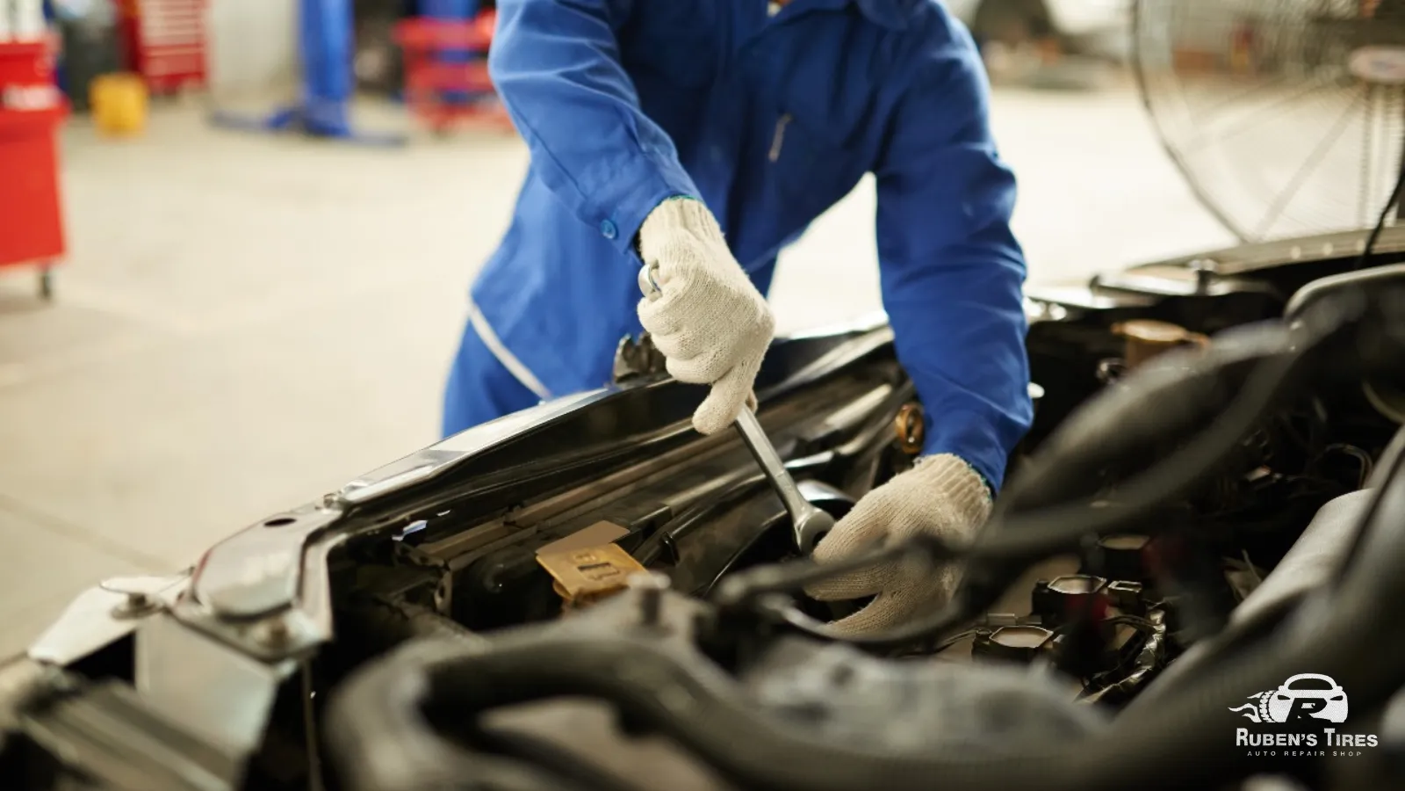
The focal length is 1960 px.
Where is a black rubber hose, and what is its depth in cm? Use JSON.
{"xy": [1044, 524], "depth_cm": 127.2}
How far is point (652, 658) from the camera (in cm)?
121.6
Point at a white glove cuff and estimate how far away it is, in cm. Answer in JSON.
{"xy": [676, 222], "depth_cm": 176.7}
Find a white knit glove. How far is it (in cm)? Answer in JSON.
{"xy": [702, 308], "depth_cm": 171.4}
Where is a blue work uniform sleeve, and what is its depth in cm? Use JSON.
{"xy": [955, 266], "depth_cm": 196.2}
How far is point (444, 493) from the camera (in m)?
1.588
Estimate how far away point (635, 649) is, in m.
1.221
